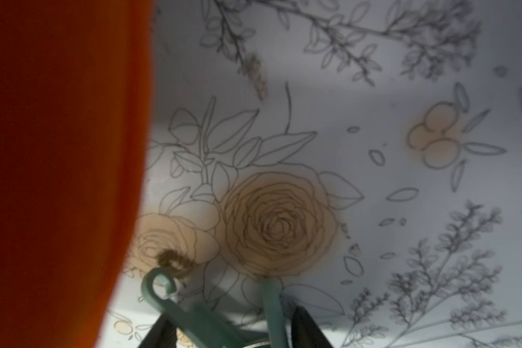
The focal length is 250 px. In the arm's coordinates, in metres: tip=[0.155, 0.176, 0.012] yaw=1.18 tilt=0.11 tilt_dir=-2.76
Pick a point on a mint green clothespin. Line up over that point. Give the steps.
Mint green clothespin: pixel (218, 333)
Where the gripper would land: (233, 314)
Gap right in the picture ~ -0.006 m
Gap up in the picture ~ -0.009 m
Picture right, in the arm's axes = (cos(yaw), sin(yaw)) = (cos(1.18), sin(1.18)) = (0.381, 0.925)
Picture up, in the arm's axes = (-sin(yaw), cos(yaw)) = (-0.925, 0.381)
Move = gap right * picture right + gap up * picture up = -0.006 * (0.381, 0.925) + (-0.009) * (-0.925, 0.381) = (0.006, -0.009) m
New position = tip + move = (0.155, 0.176) + (0.006, -0.009) = (0.161, 0.167) m
Distance to move = sqrt(0.006**2 + (-0.009)**2) = 0.011 m
Lined up before the move (within 0.02 m)? 0.011 < 0.02, so yes
